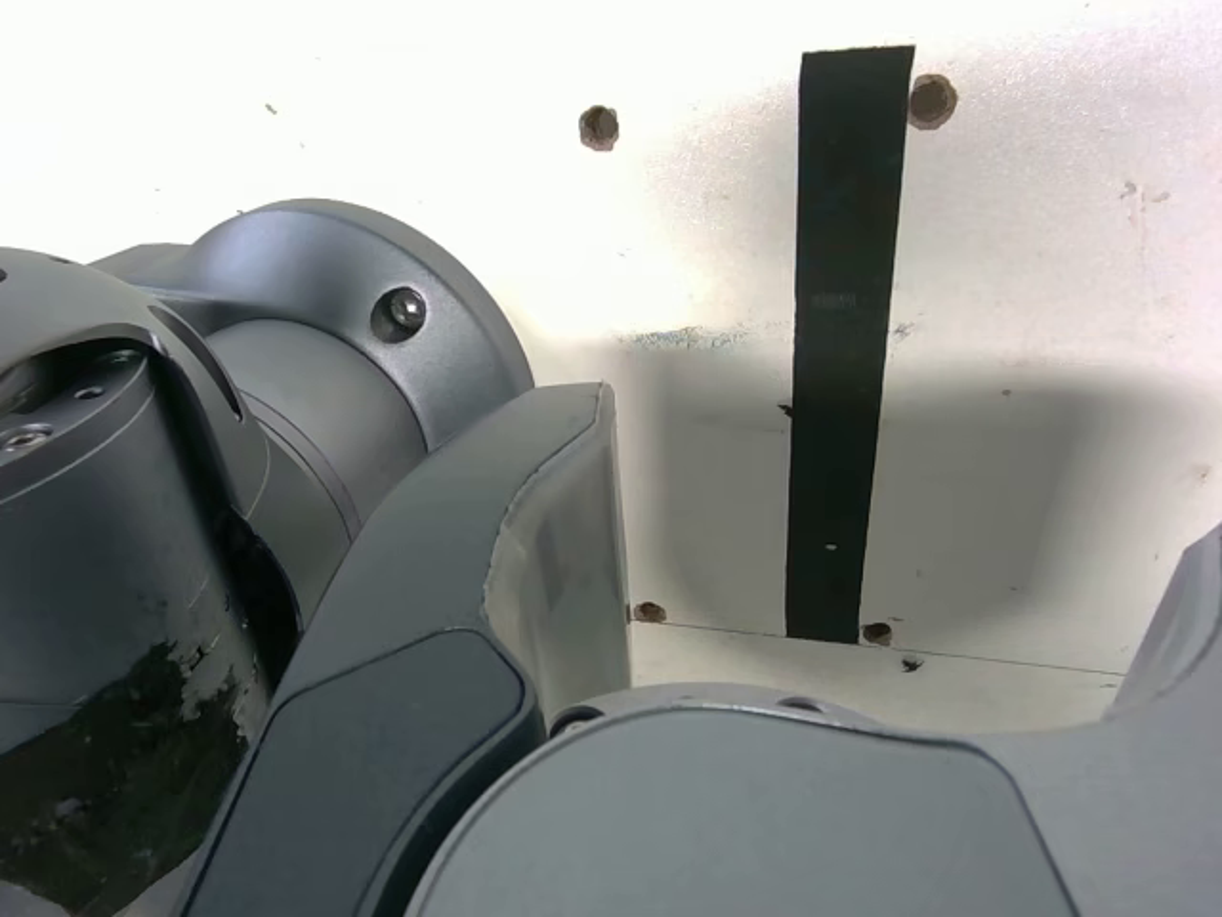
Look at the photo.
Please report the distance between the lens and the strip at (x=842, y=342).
Around 17cm.
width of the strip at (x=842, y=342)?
About 2cm, judging by the image.
